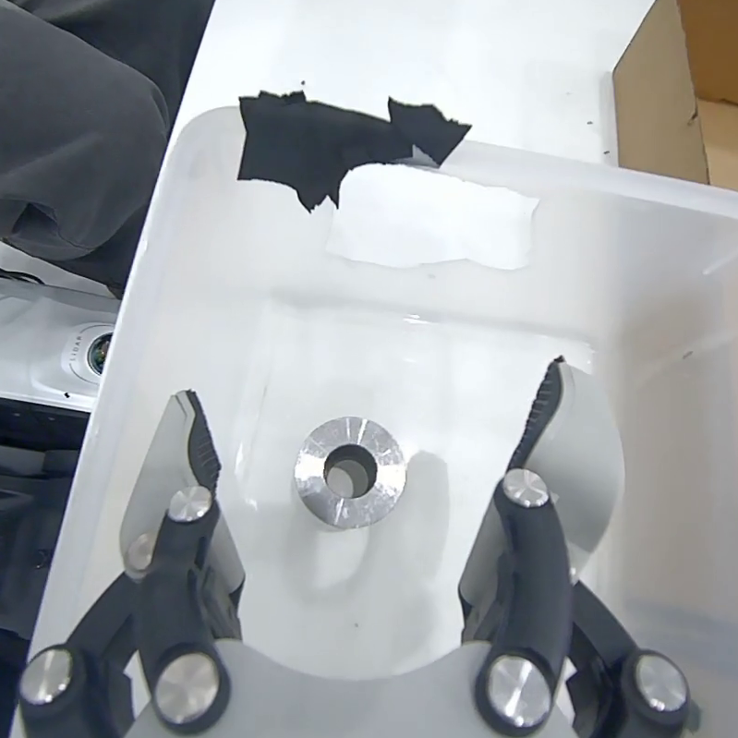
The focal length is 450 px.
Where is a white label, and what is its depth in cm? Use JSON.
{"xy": [435, 216], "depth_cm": 15.8}
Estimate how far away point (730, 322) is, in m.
0.149
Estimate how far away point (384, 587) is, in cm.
19.2
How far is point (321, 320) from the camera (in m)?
0.223
